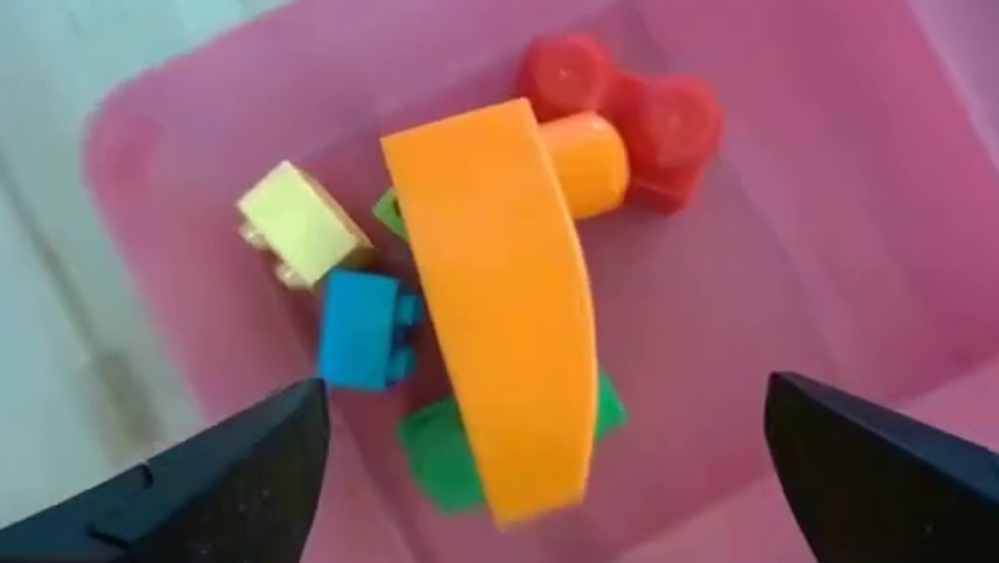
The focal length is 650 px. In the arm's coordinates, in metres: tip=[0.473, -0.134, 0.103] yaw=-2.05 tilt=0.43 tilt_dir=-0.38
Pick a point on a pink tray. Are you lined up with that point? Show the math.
Pink tray: pixel (946, 206)
Going straight down, the gripper lands at: (557, 400)
Error right in the picture ≈ 0.134 m
Error up in the picture ≈ 0.059 m
Picture right, in the arm's axes = (cos(yaw), sin(yaw)) = (cos(-2.05), sin(-2.05)) = (-0.461, -0.887)
Picture up, in the arm's axes = (-sin(yaw), cos(yaw)) = (0.887, -0.461)
Move = error right × picture right + error up × picture up = 0.134 × (-0.461, -0.887) + 0.059 × (0.887, -0.461) = (-0.009, -0.146) m
Target = tip + move = (0.473, -0.134) + (-0.009, -0.146) = (0.464, -0.280) m
Distance to move = √((-0.009)² + (-0.146)²) = 0.146 m
Lined up (within 0.02 m)? 0.146 ≥ 0.02, so no
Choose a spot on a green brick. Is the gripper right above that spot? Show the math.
Green brick: pixel (439, 452)
Going straight down, the gripper lands at: (557, 400)
Error right in the picture ≈ -0.031 m
Error up in the picture ≈ -0.017 m
Picture right, in the arm's axes = (cos(yaw), sin(yaw)) = (cos(-2.05), sin(-2.05)) = (-0.461, -0.887)
Picture up, in the arm's axes = (-sin(yaw), cos(yaw)) = (0.887, -0.461)
Move = error right × picture right + error up × picture up = -0.031 × (-0.461, -0.887) + (-0.017) × (0.887, -0.461) = (-0.001, 0.035) m
Target = tip + move = (0.473, -0.134) + (-0.001, 0.035) = (0.472, -0.099) m
Distance to move = √((-0.001)² + 0.035²) = 0.035 m
Lined up (within 0.02 m)? 0.035 ≥ 0.02, so no
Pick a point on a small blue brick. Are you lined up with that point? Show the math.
Small blue brick: pixel (357, 326)
Going straight down, the gripper lands at: (557, 400)
Error right in the picture ≈ -0.054 m
Error up in the picture ≈ 0.017 m
Picture right, in the arm's axes = (cos(yaw), sin(yaw)) = (cos(-2.05), sin(-2.05)) = (-0.461, -0.887)
Picture up, in the arm's axes = (-sin(yaw), cos(yaw)) = (0.887, -0.461)
Move = error right × picture right + error up × picture up = -0.054 × (-0.461, -0.887) + 0.017 × (0.887, -0.461) = (0.040, 0.040) m
Target = tip + move = (0.473, -0.134) + (0.040, 0.040) = (0.513, -0.094) m
Distance to move = √(0.040² + 0.040²) = 0.057 m
Lined up (within 0.02 m)? 0.057 ≥ 0.02, so no
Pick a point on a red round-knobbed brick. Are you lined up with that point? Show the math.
Red round-knobbed brick: pixel (635, 116)
Going straight down, the gripper lands at: (557, 400)
Error right in the picture ≈ 0.023 m
Error up in the picture ≈ 0.076 m
Picture right, in the arm's axes = (cos(yaw), sin(yaw)) = (cos(-2.05), sin(-2.05)) = (-0.461, -0.887)
Picture up, in the arm's axes = (-sin(yaw), cos(yaw)) = (0.887, -0.461)
Move = error right × picture right + error up × picture up = 0.023 × (-0.461, -0.887) + 0.076 × (0.887, -0.461) = (0.057, -0.055) m
Target = tip + move = (0.473, -0.134) + (0.057, -0.055) = (0.530, -0.189) m
Distance to move = √(0.057² + (-0.055)²) = 0.079 m
Lined up (within 0.02 m)? 0.079 ≥ 0.02, so no
